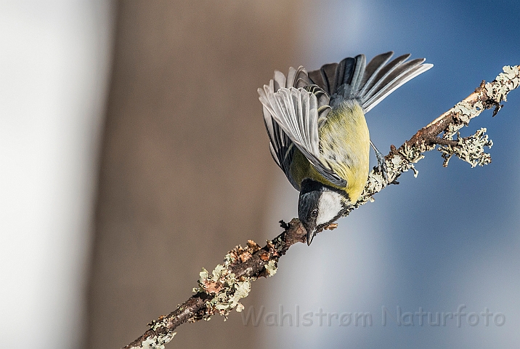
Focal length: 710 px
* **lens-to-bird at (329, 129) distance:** 0.396 metres
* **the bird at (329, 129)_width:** 0.075 metres
